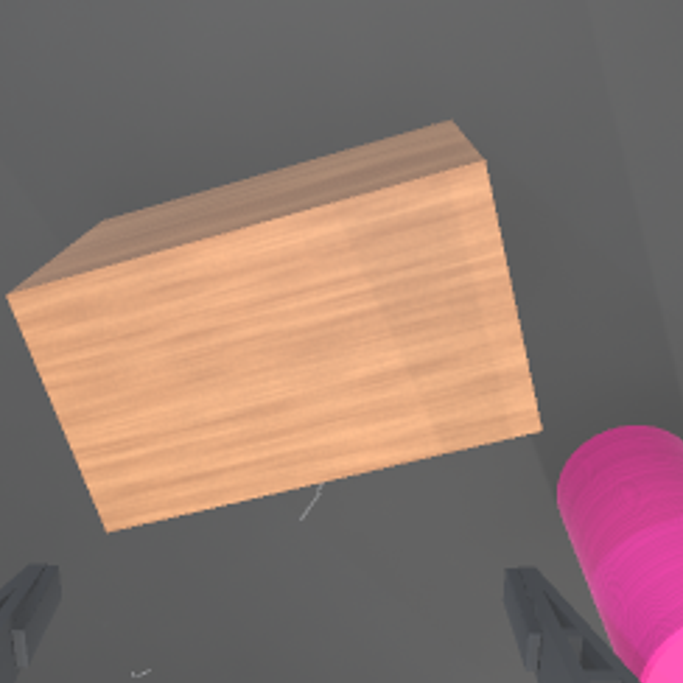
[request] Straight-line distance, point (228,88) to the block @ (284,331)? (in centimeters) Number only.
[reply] 7
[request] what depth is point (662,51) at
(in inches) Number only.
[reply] 7
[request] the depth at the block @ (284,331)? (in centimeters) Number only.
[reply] 15
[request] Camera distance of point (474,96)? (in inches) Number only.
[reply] 8
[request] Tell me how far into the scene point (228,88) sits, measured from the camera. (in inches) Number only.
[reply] 8
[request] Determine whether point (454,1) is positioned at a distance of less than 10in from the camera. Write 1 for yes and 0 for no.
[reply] 1
